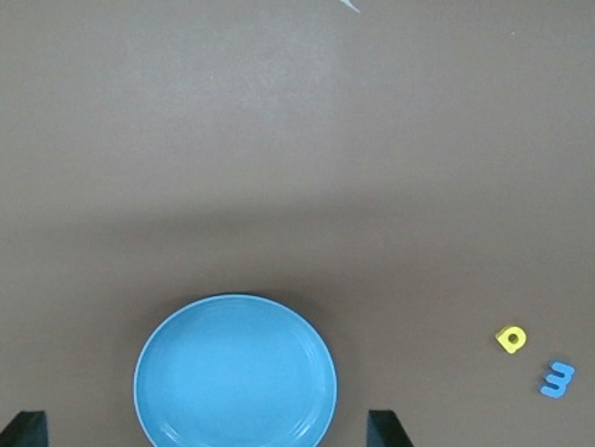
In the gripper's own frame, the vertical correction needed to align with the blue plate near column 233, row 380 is 0.134 m down.
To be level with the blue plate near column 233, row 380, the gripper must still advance 0.370 m.
